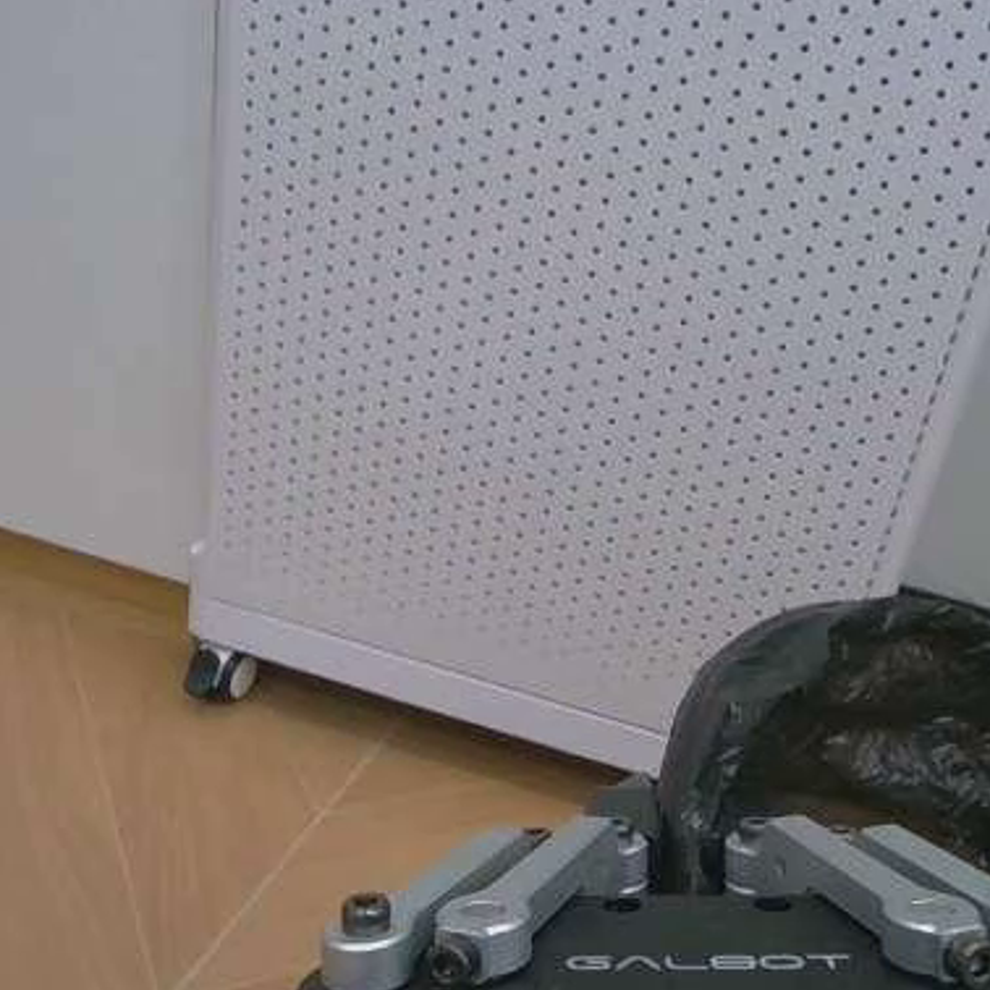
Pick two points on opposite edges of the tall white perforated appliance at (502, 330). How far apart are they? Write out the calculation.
True span ≈ 52.2 cm
Endpoints: (218, 317), (972, 353)
Apparent span = √((972 - 218)² + (353 - 317)²) = 755 px
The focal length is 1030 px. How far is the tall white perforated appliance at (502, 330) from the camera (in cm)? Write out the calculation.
Distance from the camera = focal length · true span / apparent span = 1030 · 52.2 / 755 = 71.2 cm
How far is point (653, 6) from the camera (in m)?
0.604
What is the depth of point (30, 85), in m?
0.747
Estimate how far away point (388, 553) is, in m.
0.786
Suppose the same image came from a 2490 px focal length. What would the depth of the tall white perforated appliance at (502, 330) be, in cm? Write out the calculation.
Distance from the camera = focal length · true span / apparent span = 2490 · 52.2 / 755 = 172.2 cm
